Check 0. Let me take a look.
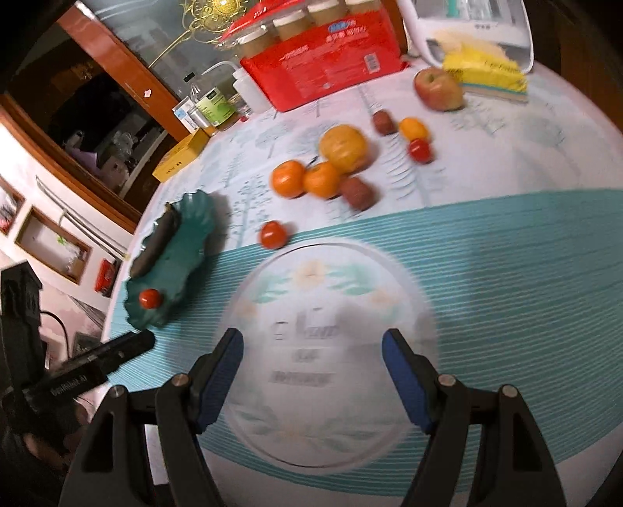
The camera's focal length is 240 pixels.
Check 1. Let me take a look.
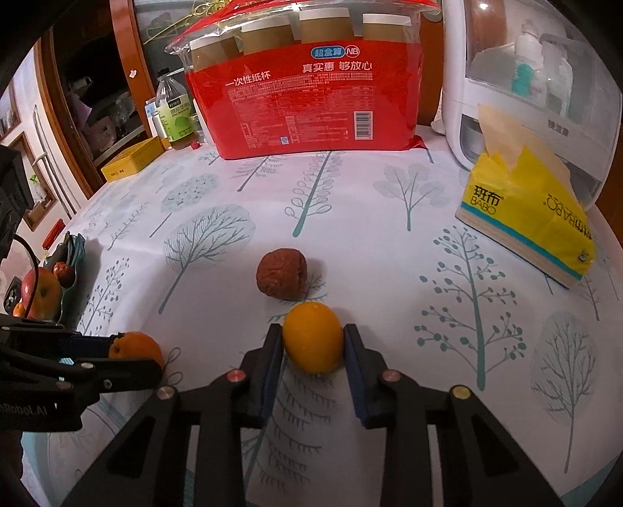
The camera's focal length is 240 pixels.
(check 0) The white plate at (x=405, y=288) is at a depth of 16.8cm.
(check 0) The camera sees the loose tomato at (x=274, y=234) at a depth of 22.6cm.
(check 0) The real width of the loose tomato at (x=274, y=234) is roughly 3.0cm.
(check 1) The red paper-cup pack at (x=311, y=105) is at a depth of 22.4cm.
